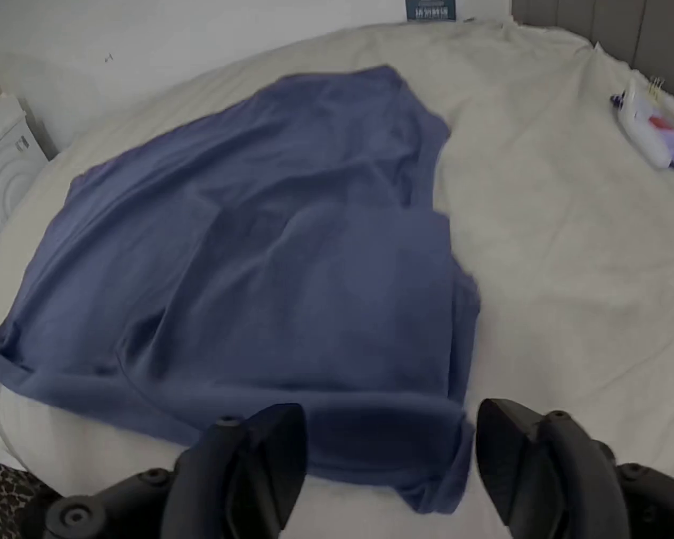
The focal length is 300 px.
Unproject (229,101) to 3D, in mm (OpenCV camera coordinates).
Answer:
(-205, -298, 480)

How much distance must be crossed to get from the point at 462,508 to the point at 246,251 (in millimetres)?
215

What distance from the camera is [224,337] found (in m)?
0.22

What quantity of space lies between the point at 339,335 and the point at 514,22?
927 mm

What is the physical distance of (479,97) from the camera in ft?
0.97

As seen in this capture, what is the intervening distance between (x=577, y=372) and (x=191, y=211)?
336 millimetres

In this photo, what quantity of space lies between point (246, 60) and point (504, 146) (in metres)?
0.91

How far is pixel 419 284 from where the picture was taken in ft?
0.54

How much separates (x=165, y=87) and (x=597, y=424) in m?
1.50

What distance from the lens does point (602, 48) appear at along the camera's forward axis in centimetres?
32.7

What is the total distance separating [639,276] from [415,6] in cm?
112.7

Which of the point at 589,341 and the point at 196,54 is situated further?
the point at 196,54

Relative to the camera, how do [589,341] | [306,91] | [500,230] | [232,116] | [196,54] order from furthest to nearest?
1. [196,54]
2. [232,116]
3. [306,91]
4. [500,230]
5. [589,341]

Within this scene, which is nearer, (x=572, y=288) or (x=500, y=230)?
(x=572, y=288)

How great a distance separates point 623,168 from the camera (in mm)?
187

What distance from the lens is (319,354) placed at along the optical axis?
7.47 inches

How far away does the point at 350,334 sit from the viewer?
7.15 inches

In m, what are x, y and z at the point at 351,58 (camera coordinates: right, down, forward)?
(0.011, -0.408, 0.498)

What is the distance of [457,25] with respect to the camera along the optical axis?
0.65 m

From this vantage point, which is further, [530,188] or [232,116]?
[232,116]

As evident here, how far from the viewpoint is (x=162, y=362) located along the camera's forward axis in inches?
8.75

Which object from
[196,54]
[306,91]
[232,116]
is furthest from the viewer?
[196,54]

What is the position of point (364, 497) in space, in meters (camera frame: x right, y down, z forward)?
(0.008, 0.112, 0.121)
